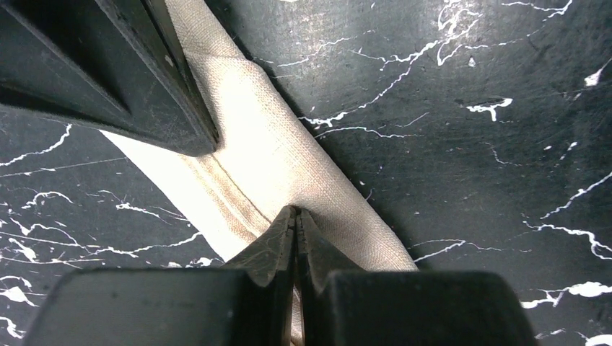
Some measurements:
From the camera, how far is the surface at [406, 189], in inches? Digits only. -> 5.6
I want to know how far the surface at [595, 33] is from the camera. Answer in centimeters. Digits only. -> 10.9
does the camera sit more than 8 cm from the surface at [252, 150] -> Yep.
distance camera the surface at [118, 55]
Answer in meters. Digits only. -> 0.100
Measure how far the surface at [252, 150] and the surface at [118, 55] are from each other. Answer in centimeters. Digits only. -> 6.1
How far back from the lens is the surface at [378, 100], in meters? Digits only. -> 0.131
